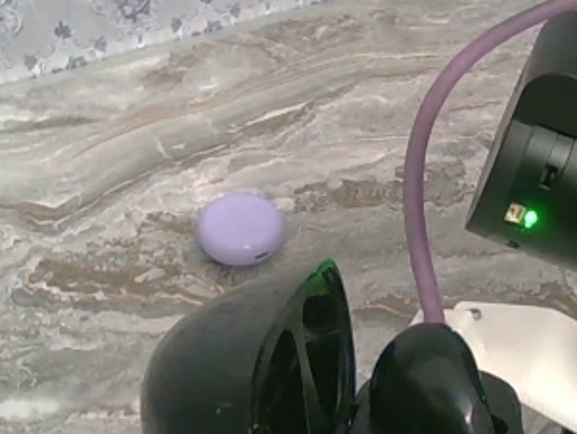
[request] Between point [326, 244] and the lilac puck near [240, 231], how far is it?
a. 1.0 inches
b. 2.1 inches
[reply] b. 2.1 inches
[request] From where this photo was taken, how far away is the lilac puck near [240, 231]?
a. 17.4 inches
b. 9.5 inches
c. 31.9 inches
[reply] a. 17.4 inches
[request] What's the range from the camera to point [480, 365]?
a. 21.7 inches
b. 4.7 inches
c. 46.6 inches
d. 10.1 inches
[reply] d. 10.1 inches
